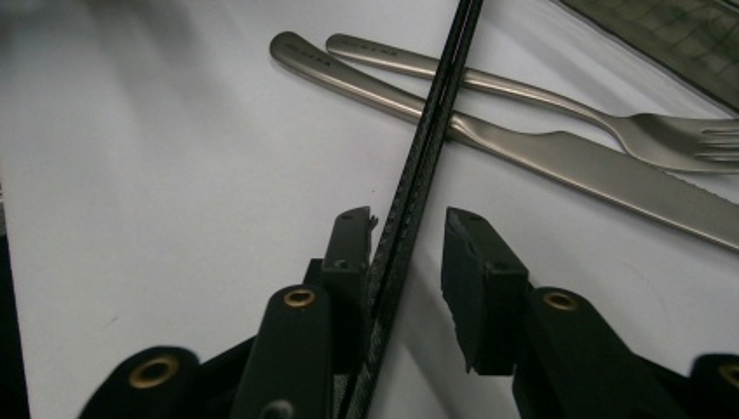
the surface at (408,124) distance from the surface at (713,177) ... 10.8 cm
the surface at (706,364) to the surface at (241,287) dist ... 12.4 cm
the surface at (408,124) distance to camera ... 15.7 cm
